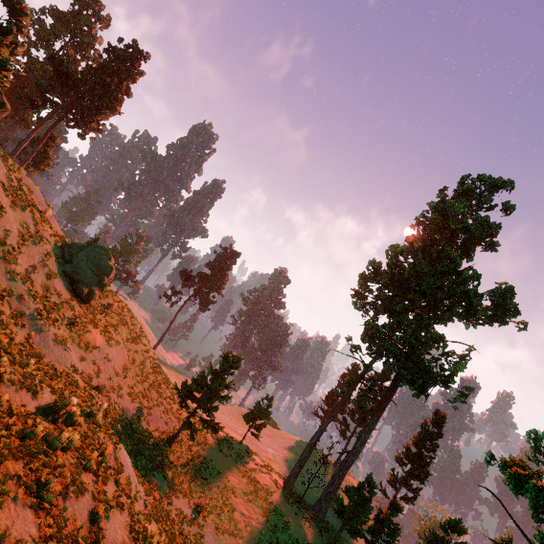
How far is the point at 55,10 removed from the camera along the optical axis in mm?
48075

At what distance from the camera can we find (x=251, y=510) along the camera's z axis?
22.1 m

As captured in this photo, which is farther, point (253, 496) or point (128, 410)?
point (253, 496)

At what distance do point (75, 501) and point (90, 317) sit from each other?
16171 millimetres

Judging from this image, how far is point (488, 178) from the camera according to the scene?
1440 inches

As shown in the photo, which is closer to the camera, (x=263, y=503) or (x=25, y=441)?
(x=25, y=441)

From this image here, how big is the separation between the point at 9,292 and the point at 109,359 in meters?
8.90

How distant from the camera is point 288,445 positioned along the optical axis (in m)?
45.8

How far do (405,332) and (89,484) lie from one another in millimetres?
29976

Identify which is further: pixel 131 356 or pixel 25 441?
pixel 131 356

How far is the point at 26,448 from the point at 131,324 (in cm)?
2161

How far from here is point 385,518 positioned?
24.6 m

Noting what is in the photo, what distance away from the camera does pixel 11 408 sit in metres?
7.46

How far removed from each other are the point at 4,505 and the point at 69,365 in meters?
11.9

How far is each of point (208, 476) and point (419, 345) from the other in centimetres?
2263

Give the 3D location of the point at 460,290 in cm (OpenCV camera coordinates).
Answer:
(1827, 190, 2992)

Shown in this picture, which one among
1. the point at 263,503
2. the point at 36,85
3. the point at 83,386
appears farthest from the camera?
the point at 36,85

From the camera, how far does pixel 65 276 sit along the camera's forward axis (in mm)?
20099

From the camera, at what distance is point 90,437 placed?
10187 mm

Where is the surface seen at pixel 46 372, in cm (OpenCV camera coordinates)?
(-942, 421, 1258)

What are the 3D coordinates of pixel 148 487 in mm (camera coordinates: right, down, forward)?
(-6682, 11778, 16255)

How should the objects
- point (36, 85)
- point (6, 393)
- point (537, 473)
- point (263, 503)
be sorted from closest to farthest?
point (6, 393)
point (537, 473)
point (263, 503)
point (36, 85)

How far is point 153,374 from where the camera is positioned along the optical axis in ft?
90.3
